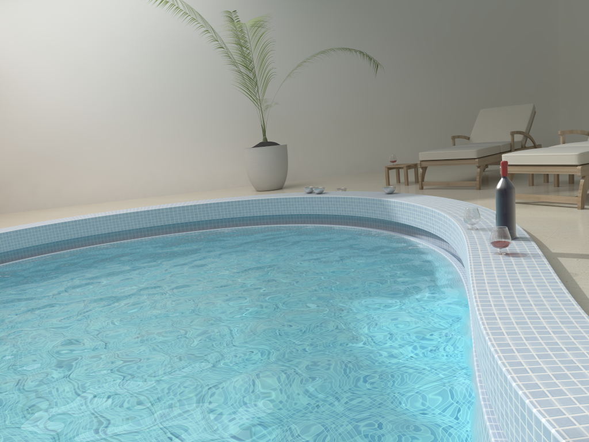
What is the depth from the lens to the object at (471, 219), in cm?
318.3
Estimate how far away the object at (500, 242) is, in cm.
255.6
